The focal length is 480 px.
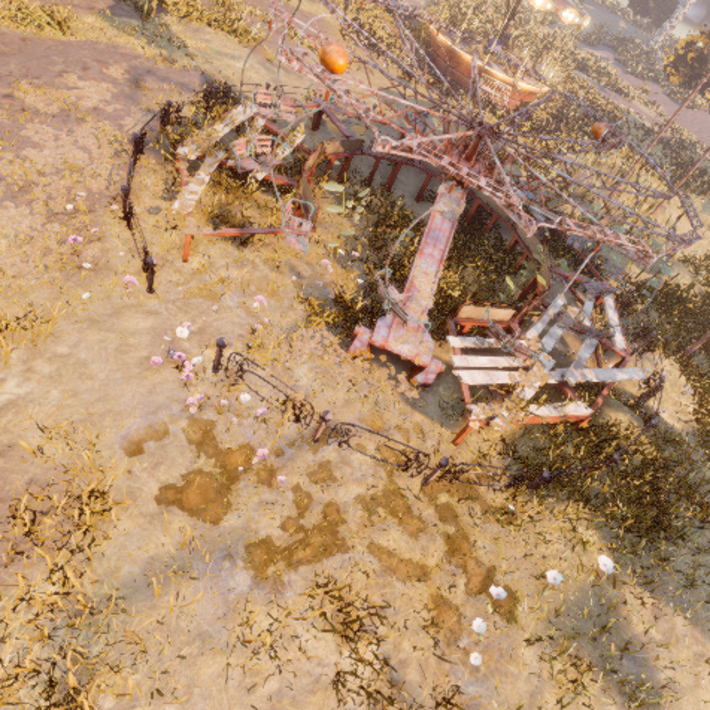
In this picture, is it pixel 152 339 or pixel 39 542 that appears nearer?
pixel 39 542

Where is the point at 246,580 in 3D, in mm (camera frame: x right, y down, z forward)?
(-1338, 2841, 6109)

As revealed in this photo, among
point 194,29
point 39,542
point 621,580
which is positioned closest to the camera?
point 39,542

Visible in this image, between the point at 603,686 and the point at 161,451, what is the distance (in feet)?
22.2

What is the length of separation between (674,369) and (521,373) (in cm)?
711

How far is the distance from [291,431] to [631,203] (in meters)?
20.8

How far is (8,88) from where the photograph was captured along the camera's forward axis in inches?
434

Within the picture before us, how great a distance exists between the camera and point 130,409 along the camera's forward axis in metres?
7.10

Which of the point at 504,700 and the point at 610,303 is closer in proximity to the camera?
the point at 504,700

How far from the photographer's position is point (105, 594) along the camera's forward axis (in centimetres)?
564

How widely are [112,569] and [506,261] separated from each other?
39.3 ft

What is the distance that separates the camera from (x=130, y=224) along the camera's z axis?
918 cm

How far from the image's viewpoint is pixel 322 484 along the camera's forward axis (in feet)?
23.7

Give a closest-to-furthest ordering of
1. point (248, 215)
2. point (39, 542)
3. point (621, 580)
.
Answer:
point (39, 542) < point (621, 580) < point (248, 215)

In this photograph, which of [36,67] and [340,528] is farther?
[36,67]

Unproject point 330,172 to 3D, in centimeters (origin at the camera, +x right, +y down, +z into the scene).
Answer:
(-65, -512, 1346)

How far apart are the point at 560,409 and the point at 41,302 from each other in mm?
9274

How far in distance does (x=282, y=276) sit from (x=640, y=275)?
14769 millimetres

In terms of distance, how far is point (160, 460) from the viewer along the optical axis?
6.72 m

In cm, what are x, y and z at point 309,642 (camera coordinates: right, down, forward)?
(-54, 352, 591)

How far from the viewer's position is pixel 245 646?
5412 millimetres

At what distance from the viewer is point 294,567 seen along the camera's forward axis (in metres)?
6.40

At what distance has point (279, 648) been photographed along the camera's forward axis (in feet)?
18.2
